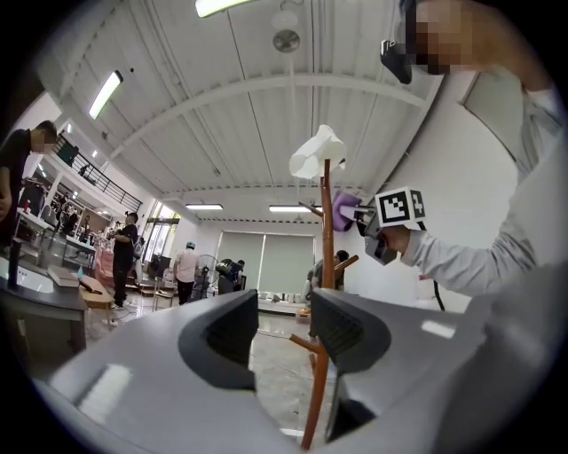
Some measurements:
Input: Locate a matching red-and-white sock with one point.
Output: There isn't a matching red-and-white sock in this view.
Input: how far is the point at (x=262, y=243) from the point at (x=262, y=252) in real life
Output: ~1.0 ft
